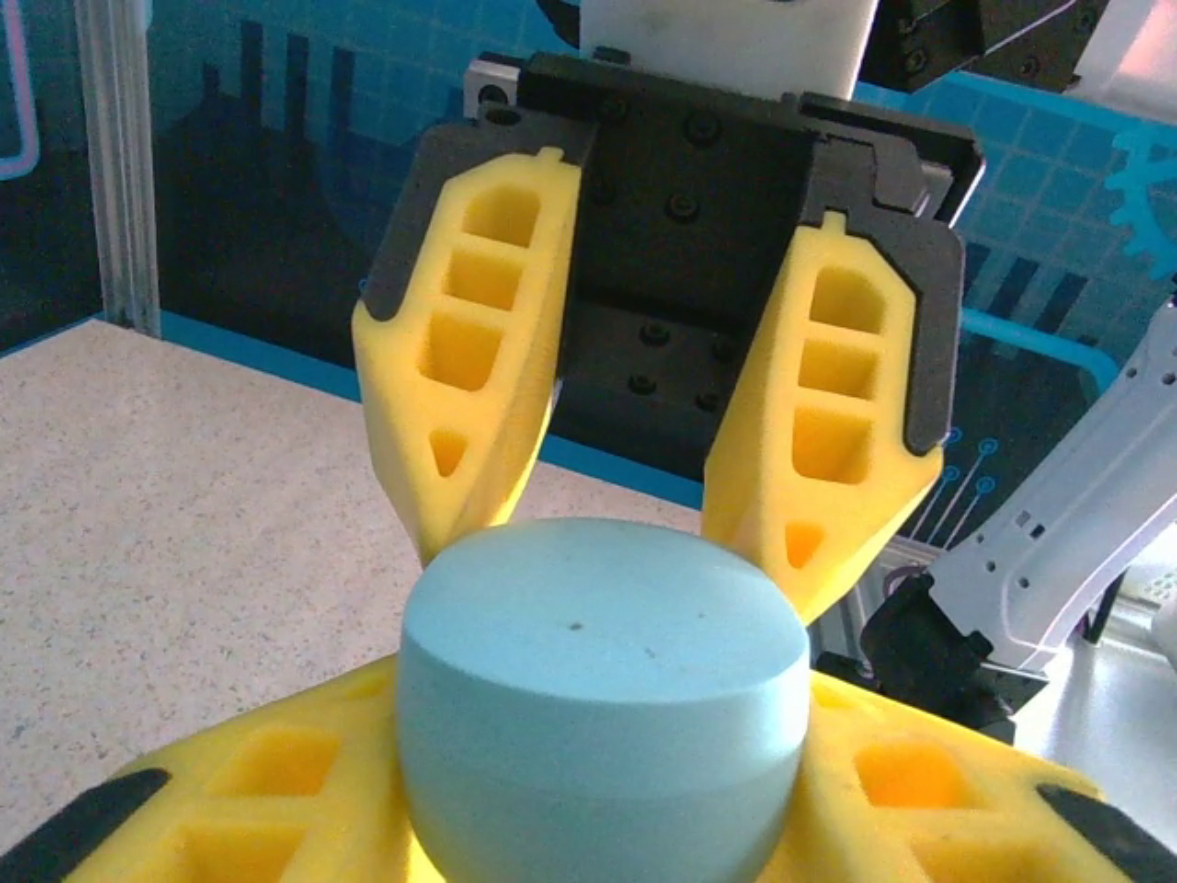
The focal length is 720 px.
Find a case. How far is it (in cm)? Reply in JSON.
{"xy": [605, 707], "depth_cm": 5.6}
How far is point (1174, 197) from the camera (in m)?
0.562
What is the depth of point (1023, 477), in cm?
68.8
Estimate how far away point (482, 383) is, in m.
0.105
